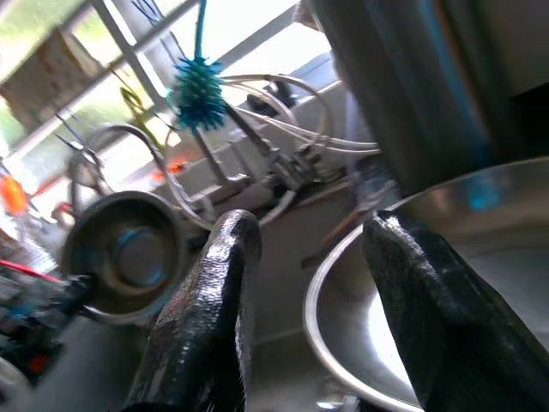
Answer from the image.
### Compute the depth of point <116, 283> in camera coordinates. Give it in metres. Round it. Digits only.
0.34

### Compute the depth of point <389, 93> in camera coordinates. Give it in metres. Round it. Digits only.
0.28

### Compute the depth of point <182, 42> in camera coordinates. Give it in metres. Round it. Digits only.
0.65

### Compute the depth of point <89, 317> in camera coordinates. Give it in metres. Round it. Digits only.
0.31

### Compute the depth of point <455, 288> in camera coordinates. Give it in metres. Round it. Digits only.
0.06

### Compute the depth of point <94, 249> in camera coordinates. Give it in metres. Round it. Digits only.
0.34

